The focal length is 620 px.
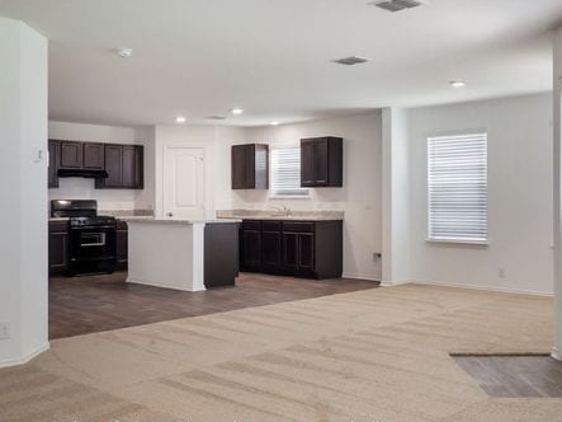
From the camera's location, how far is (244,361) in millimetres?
4728

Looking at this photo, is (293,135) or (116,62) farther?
(293,135)

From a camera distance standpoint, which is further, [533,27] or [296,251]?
[296,251]

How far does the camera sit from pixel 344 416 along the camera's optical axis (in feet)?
11.4

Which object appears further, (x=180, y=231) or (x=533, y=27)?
(x=180, y=231)

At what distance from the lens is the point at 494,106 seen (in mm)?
8382

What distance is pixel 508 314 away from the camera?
658 cm

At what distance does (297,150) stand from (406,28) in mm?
6007

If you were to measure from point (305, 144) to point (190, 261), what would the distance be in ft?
9.97

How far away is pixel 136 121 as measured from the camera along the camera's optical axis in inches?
422

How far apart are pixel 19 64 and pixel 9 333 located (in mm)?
2039

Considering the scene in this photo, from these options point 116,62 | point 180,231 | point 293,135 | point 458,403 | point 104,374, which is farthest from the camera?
point 293,135

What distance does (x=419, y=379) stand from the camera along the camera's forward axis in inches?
165

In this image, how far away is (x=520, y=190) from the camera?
26.8 ft

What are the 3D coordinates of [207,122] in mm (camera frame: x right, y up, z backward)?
(-1277, 1537, -10950)

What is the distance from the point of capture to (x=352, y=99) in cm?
845

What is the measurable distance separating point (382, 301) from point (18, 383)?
4397mm

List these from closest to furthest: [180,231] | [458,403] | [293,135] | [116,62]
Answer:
[458,403]
[116,62]
[180,231]
[293,135]

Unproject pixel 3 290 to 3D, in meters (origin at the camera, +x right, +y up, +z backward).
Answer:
(-2.08, -0.60, -4.78)

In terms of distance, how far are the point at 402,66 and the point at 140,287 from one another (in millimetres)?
4852

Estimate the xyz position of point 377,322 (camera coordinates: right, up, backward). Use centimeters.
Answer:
(97, -112, -621)

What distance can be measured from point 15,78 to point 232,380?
9.19 feet

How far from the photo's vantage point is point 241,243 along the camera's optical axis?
11026 mm
